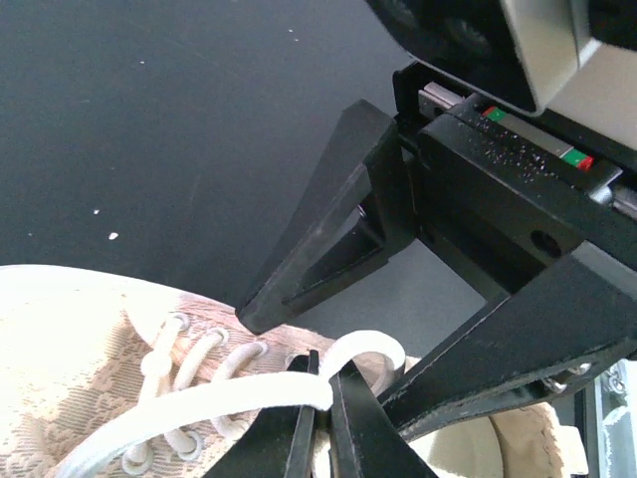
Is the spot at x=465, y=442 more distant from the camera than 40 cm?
no

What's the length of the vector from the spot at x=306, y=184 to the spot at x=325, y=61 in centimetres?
17.1 cm

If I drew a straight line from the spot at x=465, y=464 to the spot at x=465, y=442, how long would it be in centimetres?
0.9 cm

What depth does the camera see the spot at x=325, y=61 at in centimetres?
38.4 cm

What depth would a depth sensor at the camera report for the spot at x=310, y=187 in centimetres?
12.1 cm

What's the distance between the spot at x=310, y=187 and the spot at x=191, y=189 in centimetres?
14.4 cm

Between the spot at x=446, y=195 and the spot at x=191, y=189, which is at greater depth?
the spot at x=191, y=189

